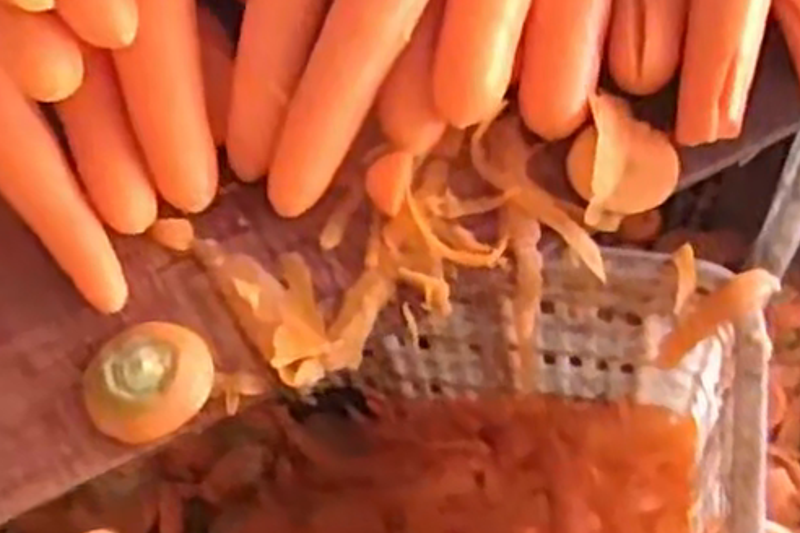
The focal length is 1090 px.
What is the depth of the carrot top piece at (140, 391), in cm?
48.0
